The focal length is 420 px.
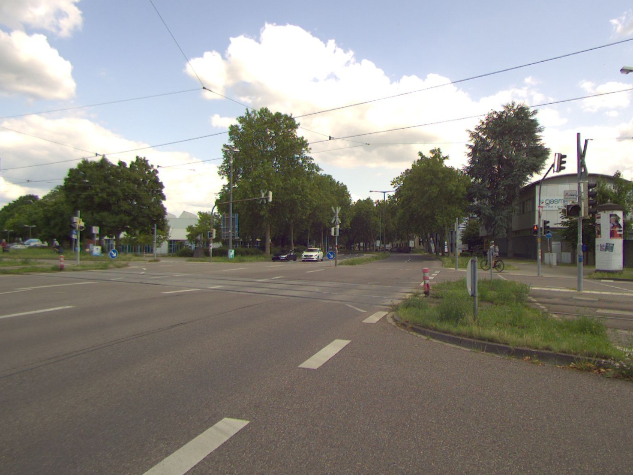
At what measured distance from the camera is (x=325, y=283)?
1522 cm

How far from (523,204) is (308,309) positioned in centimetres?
5041

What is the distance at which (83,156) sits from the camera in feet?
182

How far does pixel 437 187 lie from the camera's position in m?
49.2

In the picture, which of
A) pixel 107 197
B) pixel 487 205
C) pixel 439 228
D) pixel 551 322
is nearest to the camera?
pixel 551 322

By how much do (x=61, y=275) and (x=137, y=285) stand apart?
6897mm

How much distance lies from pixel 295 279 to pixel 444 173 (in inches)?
1353

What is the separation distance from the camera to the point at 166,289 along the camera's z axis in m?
12.6

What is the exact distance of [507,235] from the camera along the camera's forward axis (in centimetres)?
5037

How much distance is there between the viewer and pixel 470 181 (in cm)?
5214

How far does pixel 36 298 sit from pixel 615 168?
40351 mm

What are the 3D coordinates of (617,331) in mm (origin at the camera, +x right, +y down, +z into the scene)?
(5022, 1499, 6768)

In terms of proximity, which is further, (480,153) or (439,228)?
(439,228)

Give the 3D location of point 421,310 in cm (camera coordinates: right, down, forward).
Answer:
(180, 120, 710)

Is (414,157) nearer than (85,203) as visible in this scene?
Yes

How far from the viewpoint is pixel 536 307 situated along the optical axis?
9339 millimetres

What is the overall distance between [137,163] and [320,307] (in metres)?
56.1

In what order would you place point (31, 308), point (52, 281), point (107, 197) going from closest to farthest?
point (31, 308) < point (52, 281) < point (107, 197)

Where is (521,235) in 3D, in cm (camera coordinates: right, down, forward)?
(2691, -28, 5382)

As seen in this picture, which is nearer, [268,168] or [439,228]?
[268,168]

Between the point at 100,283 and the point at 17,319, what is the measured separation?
21.6ft

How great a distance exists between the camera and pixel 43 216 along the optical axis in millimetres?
76530

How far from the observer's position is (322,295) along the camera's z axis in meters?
11.5
